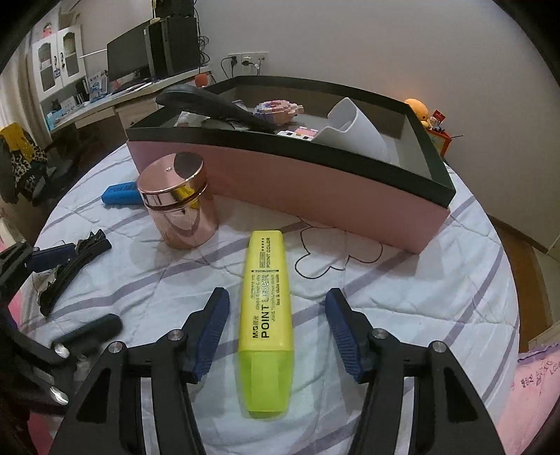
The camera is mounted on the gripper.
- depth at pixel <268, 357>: 0.08 metres
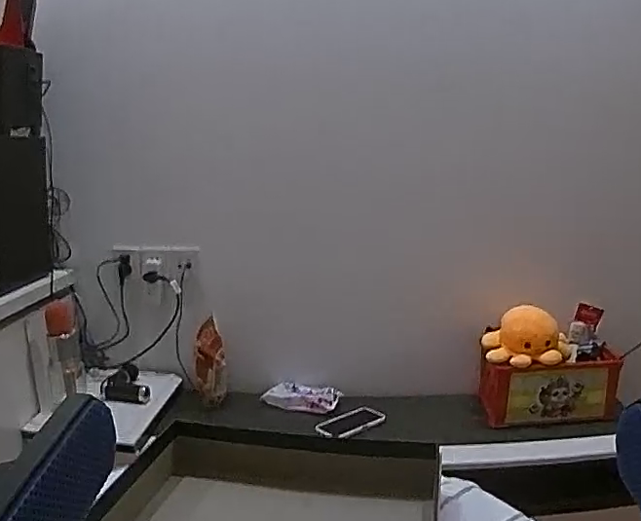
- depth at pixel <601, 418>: 1.30 metres
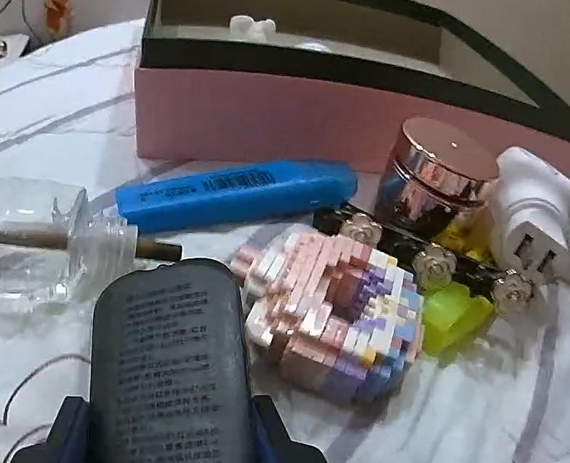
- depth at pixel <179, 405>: 0.09 metres
